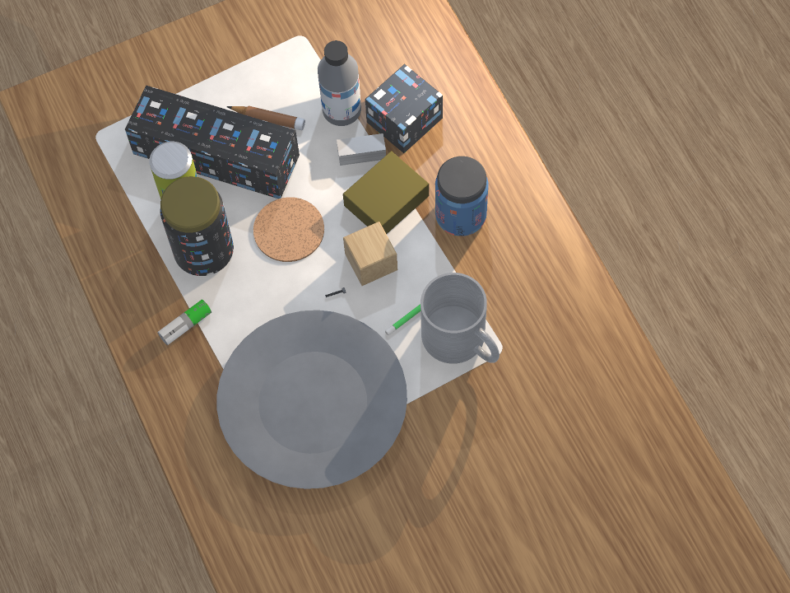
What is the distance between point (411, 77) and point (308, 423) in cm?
48.1

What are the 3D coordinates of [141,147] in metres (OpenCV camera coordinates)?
(-0.334, -0.195, 2.168)

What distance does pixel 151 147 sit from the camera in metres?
2.157

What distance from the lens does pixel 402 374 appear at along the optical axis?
2.035m

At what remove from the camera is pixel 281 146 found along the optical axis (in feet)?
6.949

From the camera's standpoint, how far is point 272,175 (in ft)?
6.908

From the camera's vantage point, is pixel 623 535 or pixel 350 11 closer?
pixel 623 535

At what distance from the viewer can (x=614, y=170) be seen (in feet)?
10.181

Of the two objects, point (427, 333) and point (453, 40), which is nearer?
point (427, 333)

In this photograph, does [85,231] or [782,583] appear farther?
[85,231]

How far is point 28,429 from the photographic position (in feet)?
9.568

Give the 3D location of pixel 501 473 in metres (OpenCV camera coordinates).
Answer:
(0.129, 0.215, 2.000)

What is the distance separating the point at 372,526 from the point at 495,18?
5.028 ft

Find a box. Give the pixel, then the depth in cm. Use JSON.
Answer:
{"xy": [386, 193], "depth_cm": 212.3}

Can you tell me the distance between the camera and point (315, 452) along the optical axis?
2.012 metres

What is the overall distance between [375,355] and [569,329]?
0.809ft

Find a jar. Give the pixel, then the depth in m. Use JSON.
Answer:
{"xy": [461, 196], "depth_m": 2.042}

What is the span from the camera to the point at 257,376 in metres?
2.052

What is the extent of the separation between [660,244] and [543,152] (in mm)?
285
